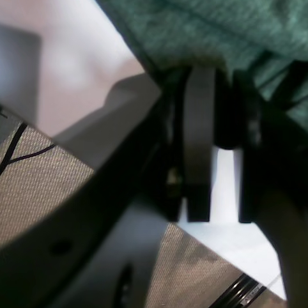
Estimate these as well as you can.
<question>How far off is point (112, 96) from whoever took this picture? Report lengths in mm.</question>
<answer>123 mm</answer>
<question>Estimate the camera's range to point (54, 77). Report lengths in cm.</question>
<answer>11.8 cm</answer>
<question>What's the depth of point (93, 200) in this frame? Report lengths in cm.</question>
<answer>6.9 cm</answer>
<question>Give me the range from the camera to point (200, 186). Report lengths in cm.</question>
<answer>9.3 cm</answer>
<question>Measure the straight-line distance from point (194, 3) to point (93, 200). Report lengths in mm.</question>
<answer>68 mm</answer>
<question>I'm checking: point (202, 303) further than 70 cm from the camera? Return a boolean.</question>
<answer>true</answer>
